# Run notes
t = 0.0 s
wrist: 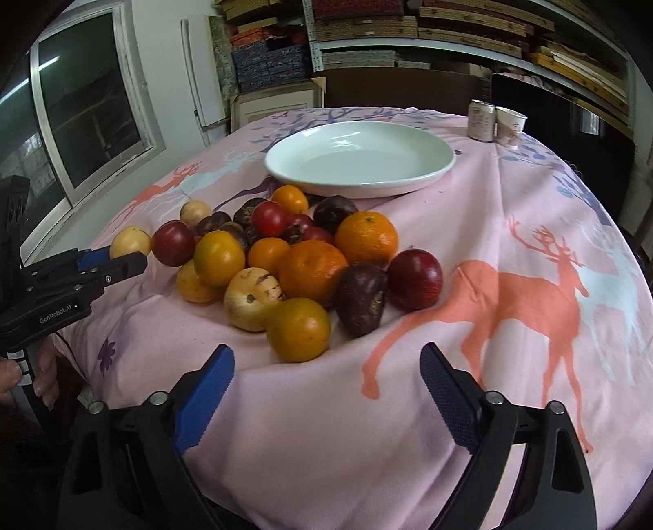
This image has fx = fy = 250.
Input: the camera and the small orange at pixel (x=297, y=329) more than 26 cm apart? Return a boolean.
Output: False
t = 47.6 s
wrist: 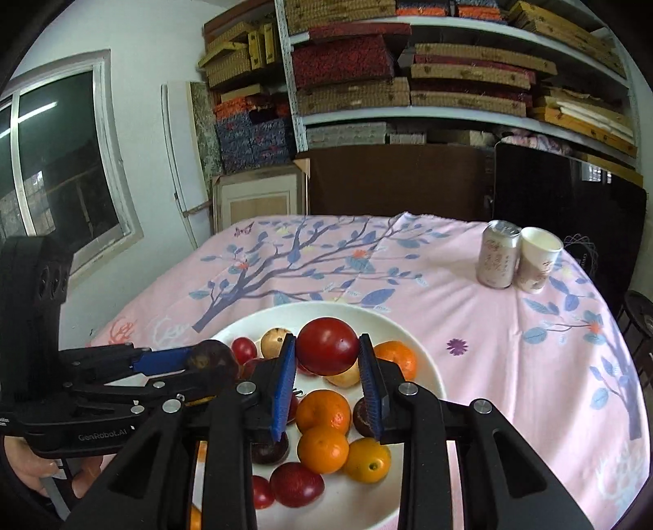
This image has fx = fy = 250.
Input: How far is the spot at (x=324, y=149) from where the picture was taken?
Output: 110.2 cm
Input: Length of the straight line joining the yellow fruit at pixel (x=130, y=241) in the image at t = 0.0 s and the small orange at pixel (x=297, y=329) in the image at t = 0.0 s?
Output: 15.5 cm
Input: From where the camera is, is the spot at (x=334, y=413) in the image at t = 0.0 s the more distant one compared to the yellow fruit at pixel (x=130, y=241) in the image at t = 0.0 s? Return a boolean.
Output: False
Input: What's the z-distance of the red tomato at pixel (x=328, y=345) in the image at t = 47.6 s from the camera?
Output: 10.9 cm
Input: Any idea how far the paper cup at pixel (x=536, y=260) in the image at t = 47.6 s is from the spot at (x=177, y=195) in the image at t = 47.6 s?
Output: 156.8 cm
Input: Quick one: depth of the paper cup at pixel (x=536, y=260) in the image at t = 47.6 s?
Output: 26.5 cm
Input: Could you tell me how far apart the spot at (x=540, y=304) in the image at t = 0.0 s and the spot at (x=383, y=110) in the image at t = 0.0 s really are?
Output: 65.1 cm
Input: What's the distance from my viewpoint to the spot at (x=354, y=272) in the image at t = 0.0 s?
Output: 14.2 cm
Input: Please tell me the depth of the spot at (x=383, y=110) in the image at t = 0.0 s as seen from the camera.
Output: 57.3 cm
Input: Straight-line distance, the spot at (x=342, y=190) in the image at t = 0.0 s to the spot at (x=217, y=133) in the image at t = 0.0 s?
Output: 159.3 cm
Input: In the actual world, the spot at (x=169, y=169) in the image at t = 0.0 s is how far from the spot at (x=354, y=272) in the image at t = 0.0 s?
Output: 147.7 cm
